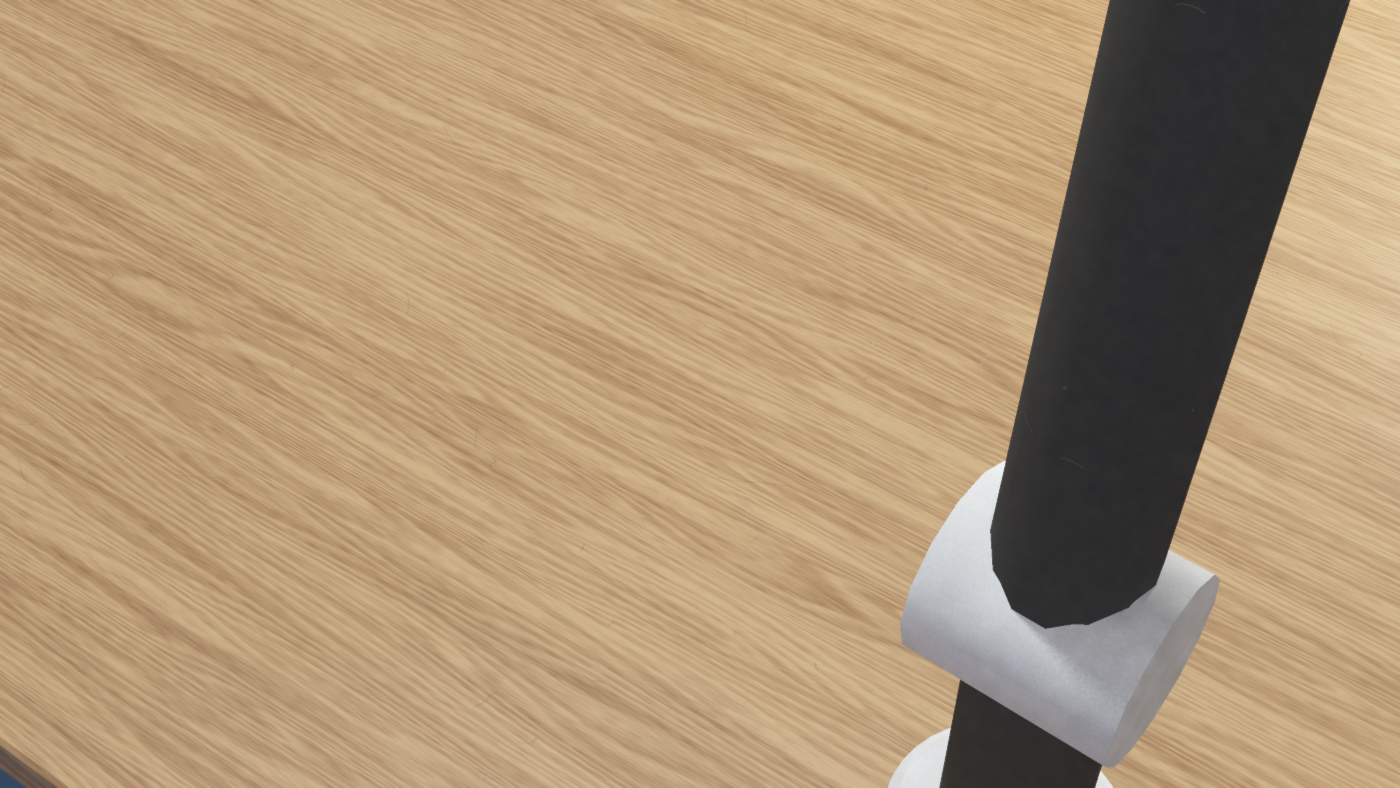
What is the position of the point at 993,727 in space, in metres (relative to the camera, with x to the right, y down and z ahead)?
(0.090, 0.103, 0.575)

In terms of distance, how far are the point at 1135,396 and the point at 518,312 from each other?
0.451m

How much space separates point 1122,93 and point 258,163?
24.24 inches

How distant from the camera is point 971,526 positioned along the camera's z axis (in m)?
0.545

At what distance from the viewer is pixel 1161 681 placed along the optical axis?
0.551 m

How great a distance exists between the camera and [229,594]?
75.6 centimetres

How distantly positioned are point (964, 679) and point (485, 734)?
0.743ft

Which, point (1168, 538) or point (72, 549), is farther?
point (72, 549)

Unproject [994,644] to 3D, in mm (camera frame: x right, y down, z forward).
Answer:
(85, 72, 539)

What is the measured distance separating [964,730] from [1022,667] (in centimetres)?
6.5

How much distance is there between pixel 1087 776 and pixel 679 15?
1.855ft

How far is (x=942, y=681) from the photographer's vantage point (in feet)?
2.396

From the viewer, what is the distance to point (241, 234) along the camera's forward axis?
0.905 m

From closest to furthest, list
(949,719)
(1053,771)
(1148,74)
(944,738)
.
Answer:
(1148,74) < (1053,771) < (944,738) < (949,719)

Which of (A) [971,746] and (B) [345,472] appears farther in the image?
(B) [345,472]

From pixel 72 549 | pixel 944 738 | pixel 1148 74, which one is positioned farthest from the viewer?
pixel 72 549

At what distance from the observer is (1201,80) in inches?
15.70

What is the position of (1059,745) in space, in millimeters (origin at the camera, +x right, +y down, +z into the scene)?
(110, 107, 570)

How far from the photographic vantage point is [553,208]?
920 millimetres

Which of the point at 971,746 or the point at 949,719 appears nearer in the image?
the point at 971,746

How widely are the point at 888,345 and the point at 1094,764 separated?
303mm

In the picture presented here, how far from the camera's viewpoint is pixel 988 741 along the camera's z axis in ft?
1.908

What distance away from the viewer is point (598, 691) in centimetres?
72.6
